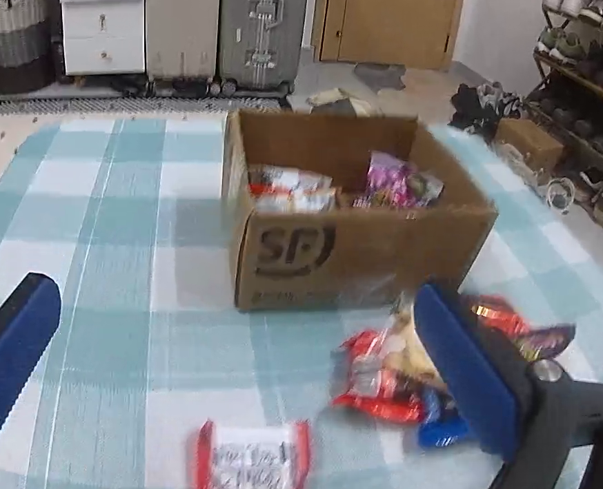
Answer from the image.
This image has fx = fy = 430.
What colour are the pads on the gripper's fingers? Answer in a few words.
Dark blue.

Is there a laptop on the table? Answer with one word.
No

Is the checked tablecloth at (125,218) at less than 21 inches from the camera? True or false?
true

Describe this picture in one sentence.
A cardboard box with some wrapped packets inside sits on a table with a checked cloth, with more packets lying in front of it near the gripper's fingers and shoes and suitcases in the background.

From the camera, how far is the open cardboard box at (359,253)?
12.6 inches

